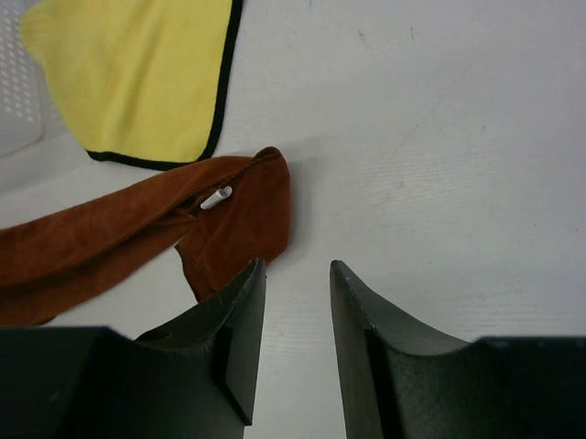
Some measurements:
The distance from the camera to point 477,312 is 27cm.
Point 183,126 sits 36cm from the camera.
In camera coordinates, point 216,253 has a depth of 32cm.
